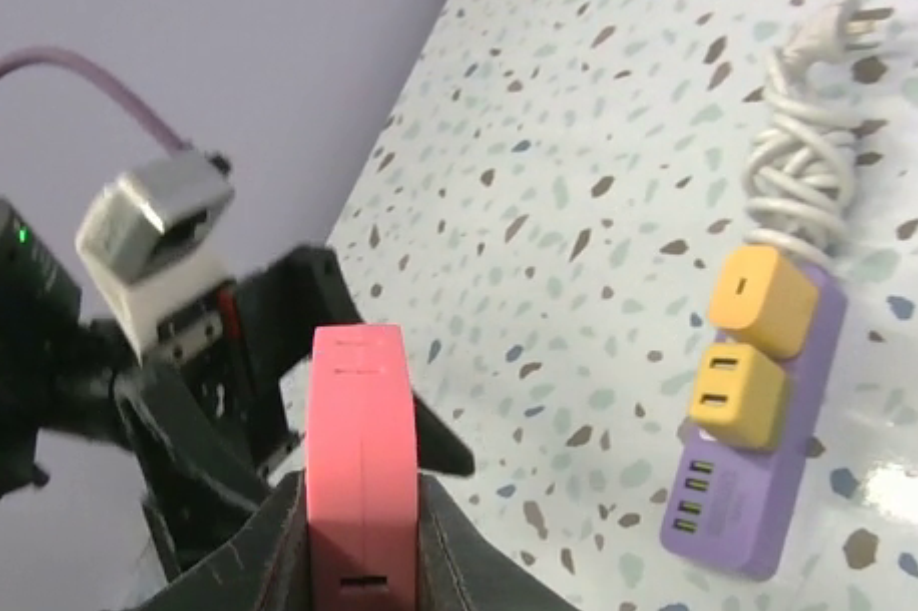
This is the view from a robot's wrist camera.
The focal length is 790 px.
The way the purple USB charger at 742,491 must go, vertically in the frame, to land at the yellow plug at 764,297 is up.
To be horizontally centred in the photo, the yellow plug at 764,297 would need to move left.
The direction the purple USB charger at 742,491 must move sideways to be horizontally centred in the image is left.
